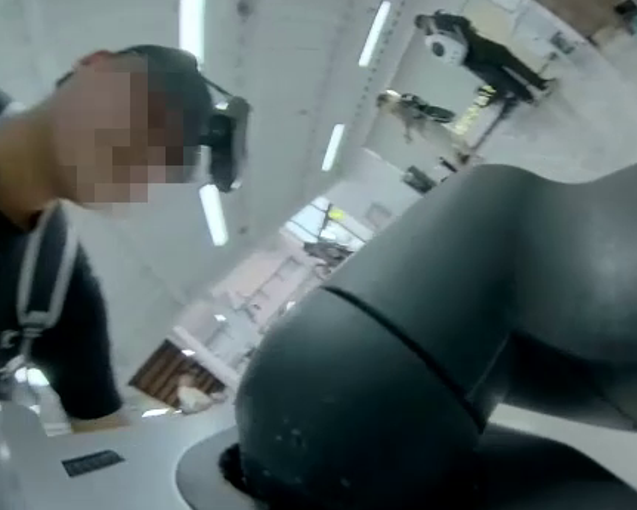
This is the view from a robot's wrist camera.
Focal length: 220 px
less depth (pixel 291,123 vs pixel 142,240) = pixel 142,240
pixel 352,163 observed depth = 6.63 metres
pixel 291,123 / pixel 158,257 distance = 3.07 metres
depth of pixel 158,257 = 3.01 metres
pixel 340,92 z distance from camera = 4.15 metres
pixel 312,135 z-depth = 4.50 metres
